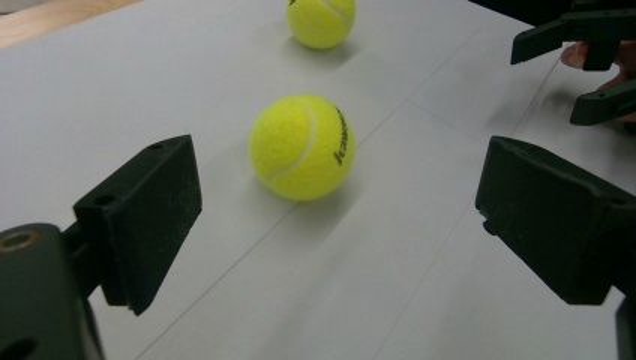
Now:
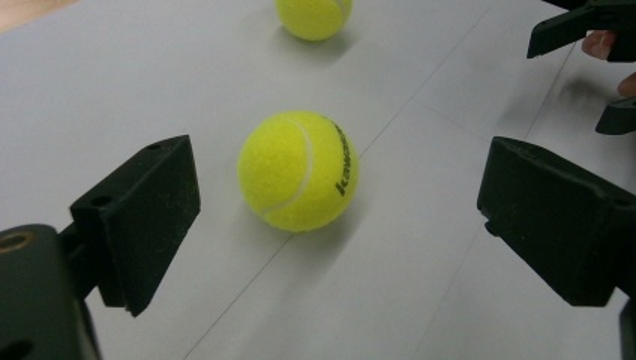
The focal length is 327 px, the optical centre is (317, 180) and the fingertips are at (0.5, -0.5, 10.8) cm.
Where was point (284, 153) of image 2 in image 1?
[291, 124]
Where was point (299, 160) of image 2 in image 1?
[304, 130]
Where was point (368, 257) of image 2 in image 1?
[362, 229]
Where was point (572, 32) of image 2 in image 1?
[549, 41]
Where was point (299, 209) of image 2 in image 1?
[301, 173]
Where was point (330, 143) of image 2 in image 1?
[331, 118]
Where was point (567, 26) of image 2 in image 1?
[544, 36]
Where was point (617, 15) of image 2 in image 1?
[587, 28]
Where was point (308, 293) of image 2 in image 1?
[306, 257]
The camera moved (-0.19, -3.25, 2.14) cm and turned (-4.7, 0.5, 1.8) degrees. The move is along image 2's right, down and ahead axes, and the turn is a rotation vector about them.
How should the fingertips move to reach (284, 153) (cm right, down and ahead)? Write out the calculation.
Same point in image 1: (291, 124)
Lens distortion: small
Without the rotation = (291, 124) rotated by (4.7, -0.5, -1.8) degrees = (285, 97)
Shift in y = 97 - 153 = -56 px
Pixels from centre = 97 - 180 = -83 px
Depth = (focal length * move down - pixels from centre * move ahead) / shift = (327 * (-3.25) - (-83) * 2.14) / (-56) = (-1062.75 - (-177.62)) / (-56) = -885.13 / (-56) = 15.8 cm
Right of the camera = (x - centre x) * depth / focal length = (284 - 317) * 15.8 / 327 = -1.6 cm
Down from the camera = (y - centre y) * depth / focal length = (153 - 180) * 15.8 / 327 = -1.3 cm
From the fingertips = (right, down, depth) - fingertips = (-1.6, -1.3, 15.8) - (0.5, -0.5, 10.8) = (-2.1, -0.8, 5.0) cm
Between the fingers? no
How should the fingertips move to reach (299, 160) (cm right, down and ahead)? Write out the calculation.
Same point in image 1: (304, 130)
Lens distortion: small
Without the rotation = (304, 130) rotated by (4.7, -0.5, -1.8) degrees = (299, 103)
Shift in y = 103 - 160 = -57 px
Pixels from centre = 103 - 180 = -77 px
Depth = (focal length * move down - pixels from centre * move ahead) / shift = (327 * (-3.25) - (-77) * 2.14) / (-57) = (-1062.75 - (-164.78)) / (-57) = -897.97 / (-57) = 15.8 cm
Right of the camera = (x - centre x) * depth / focal length = (299 - 317) * 15.8 / 327 = -0.9 cm
Down from the camera = (y - centre y) * depth / focal length = (160 - 180) * 15.8 / 327 = -1.0 cm
From the fingertips = (right, down, depth) - fingertips = (-0.9, -1.0, 15.8) - (0.5, -0.5, 10.8) = (-1.4, -0.5, 5.0) cm
Between the fingers? no
